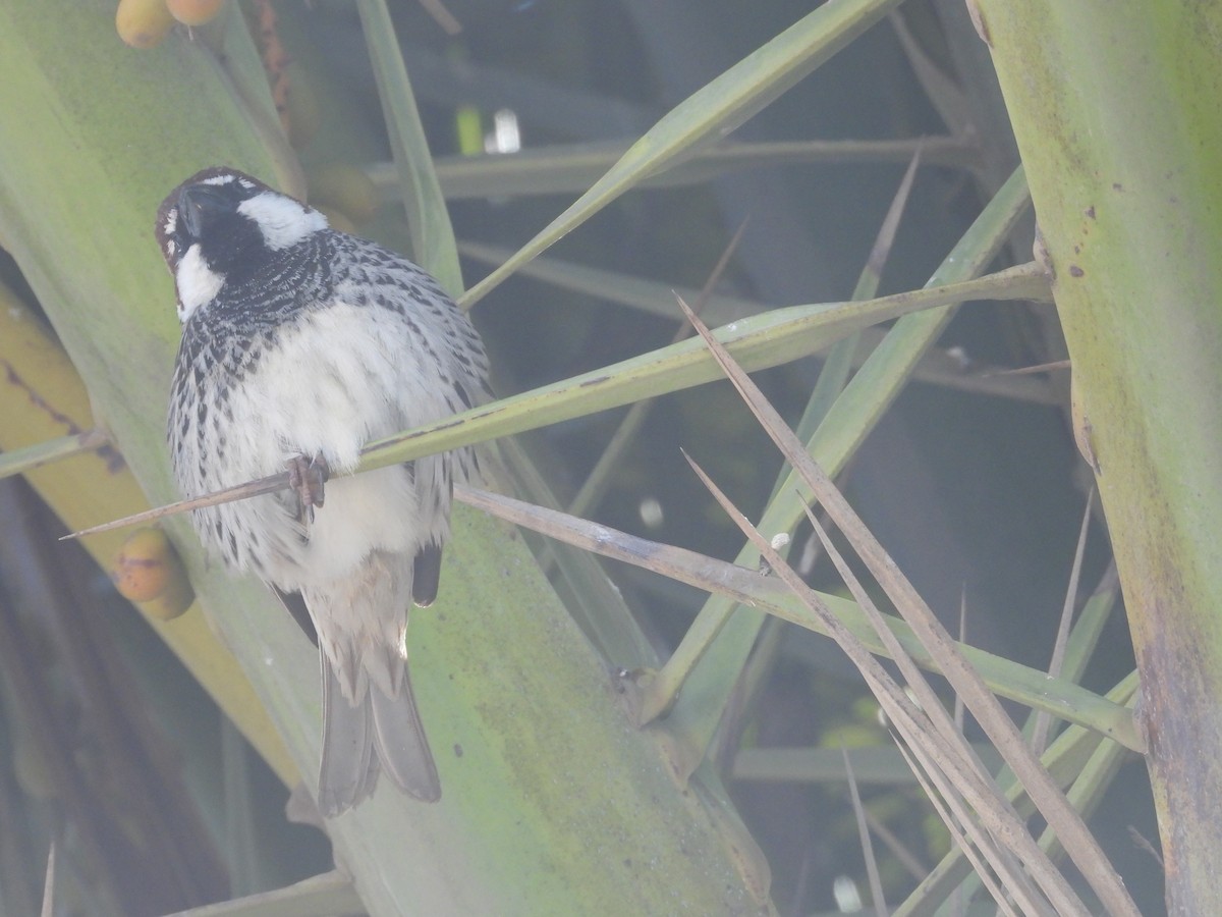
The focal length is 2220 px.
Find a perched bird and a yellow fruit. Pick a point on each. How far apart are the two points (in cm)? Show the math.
Perched bird: at (313, 412), depth ≈ 47.7 cm
Yellow fruit: at (152, 575), depth ≈ 47.4 cm
Offset across the image ≈ 4.9 cm
Depth offset = 47.7 - 47.4 = 0.3 cm
Straight-line distance = √(offset across the image² + depth offset²) = √(4.9² + 0.3²) = 4.9 cm
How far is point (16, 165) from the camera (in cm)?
46.4
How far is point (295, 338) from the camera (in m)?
0.493
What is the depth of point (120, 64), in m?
0.471
